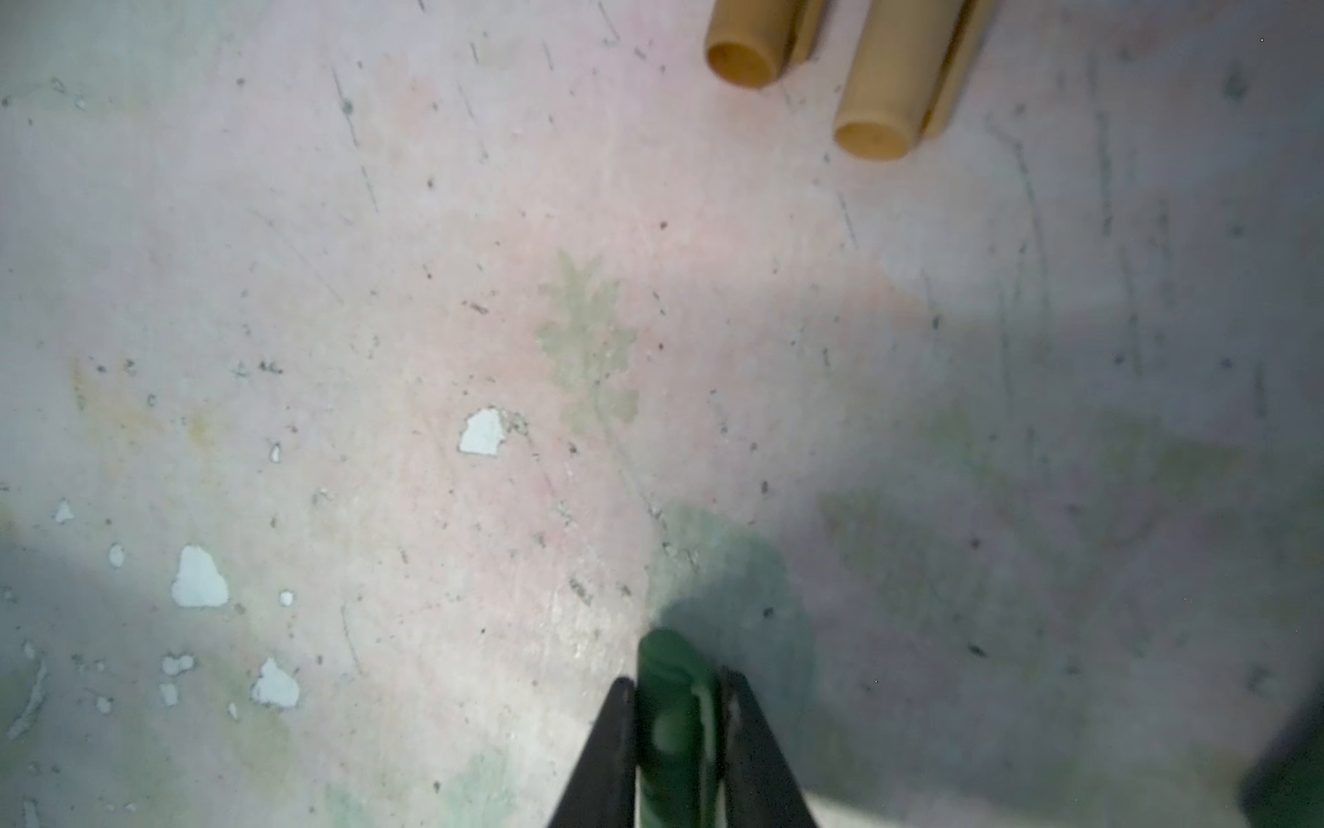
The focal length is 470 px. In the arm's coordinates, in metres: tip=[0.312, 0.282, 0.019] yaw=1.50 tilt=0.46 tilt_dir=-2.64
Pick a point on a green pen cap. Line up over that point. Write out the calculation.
Green pen cap: pixel (670, 717)
Spot straight below the gripper: (668, 700)
Error right in the image ~ 0.001 m
Error up in the image ~ -0.001 m
Image right, in the arm's axes = (cos(yaw), sin(yaw)) = (cos(1.50), sin(1.50)) = (0.071, 0.997)
Image up, in the arm's axes = (-sin(yaw), cos(yaw)) = (-0.997, 0.071)
Move = error right * image right + error up * image up = 0.001 * (0.071, 0.997) + (-0.001) * (-0.997, 0.071) = (0.001, 0.001) m
Goal = tip + move = (0.312, 0.282) + (0.001, 0.001) = (0.313, 0.283) m
Length of the move = sqrt(0.001**2 + 0.001**2) = 0.001 m
Lined up already (within 0.02 m)? 0.001 < 0.02, so yes
